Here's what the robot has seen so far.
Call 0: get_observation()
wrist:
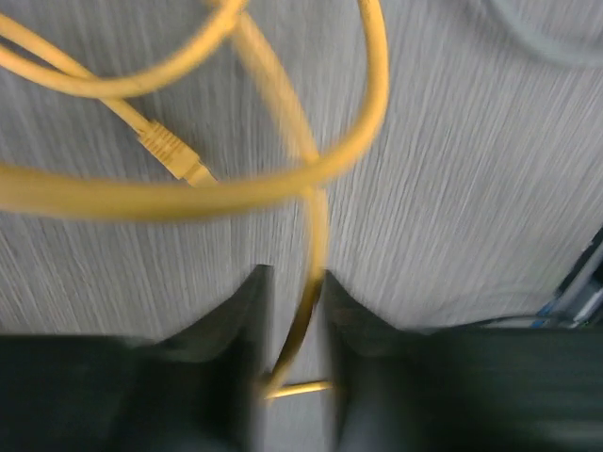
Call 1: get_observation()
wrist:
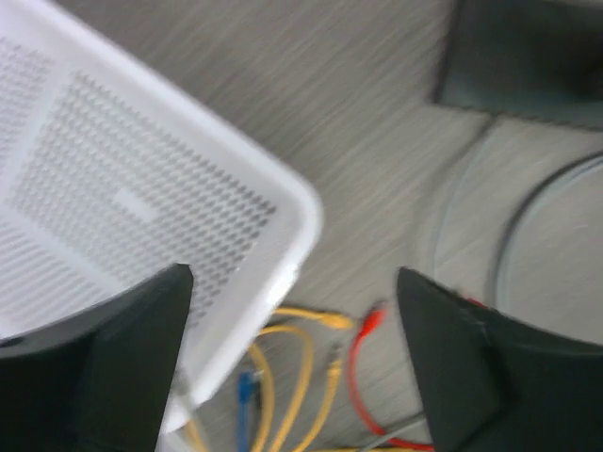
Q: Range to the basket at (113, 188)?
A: approx. 15.7 inches
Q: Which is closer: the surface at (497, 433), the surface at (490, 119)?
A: the surface at (497, 433)
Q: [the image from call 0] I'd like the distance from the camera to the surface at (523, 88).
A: approx. 6.6 inches
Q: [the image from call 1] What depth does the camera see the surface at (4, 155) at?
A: approx. 15.4 inches
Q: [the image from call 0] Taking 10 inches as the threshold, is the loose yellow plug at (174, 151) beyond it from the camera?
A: nope
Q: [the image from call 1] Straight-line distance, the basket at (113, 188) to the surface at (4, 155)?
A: approx. 4.7 inches
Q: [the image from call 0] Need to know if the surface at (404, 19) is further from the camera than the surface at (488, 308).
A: nope
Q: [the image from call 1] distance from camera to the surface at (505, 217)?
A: approx. 14.8 inches
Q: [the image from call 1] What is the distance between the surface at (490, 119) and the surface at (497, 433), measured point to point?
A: approx. 14.0 inches
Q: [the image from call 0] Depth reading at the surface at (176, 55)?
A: approx. 5.4 inches
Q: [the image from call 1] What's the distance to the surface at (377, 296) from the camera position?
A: approx. 15.8 inches
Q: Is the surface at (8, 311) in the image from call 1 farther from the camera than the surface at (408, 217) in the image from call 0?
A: yep
